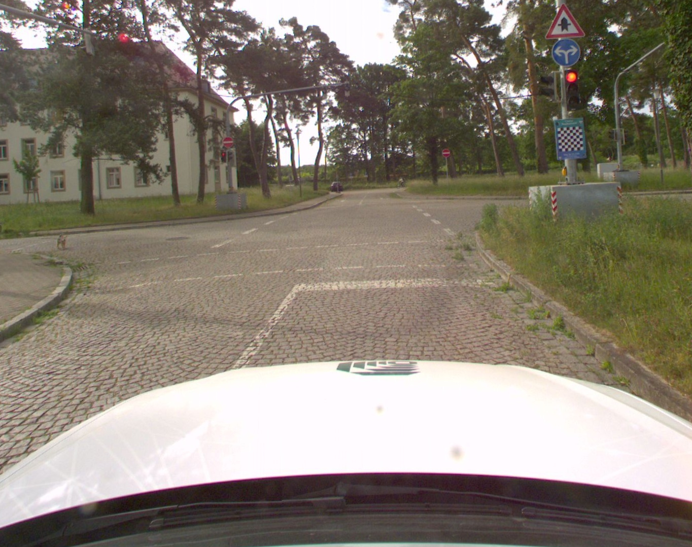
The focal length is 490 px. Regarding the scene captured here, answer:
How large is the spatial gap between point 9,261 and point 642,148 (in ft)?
254

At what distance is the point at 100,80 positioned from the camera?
93.9 ft

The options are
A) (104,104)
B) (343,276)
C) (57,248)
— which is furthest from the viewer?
(104,104)

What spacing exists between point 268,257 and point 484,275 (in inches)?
189

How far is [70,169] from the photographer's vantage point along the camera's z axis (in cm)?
5156

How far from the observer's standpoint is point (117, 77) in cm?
2676

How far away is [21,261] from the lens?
12.7 m

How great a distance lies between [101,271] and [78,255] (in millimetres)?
3575

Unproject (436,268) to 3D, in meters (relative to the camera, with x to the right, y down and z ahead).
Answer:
(1.50, -0.09, 8.21)

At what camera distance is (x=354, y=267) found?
8.45m

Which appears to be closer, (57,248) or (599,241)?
(599,241)

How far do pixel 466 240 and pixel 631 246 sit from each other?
3968mm

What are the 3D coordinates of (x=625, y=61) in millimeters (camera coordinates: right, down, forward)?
(22147, -16290, 35384)

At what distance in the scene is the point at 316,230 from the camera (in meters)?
15.3

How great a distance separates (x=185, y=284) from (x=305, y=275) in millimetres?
1955

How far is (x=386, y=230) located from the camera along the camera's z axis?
14.0 m

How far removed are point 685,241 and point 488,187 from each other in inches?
1009

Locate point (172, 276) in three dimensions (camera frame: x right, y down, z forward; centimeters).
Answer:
(-310, 1, 920)

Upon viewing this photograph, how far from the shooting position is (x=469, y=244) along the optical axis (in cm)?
1022

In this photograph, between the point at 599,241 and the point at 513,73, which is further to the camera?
the point at 513,73

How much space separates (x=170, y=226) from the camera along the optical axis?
22.7 m

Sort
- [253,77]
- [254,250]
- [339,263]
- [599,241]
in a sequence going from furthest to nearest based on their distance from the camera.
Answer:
1. [253,77]
2. [254,250]
3. [339,263]
4. [599,241]

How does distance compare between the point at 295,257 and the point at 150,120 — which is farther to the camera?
the point at 150,120
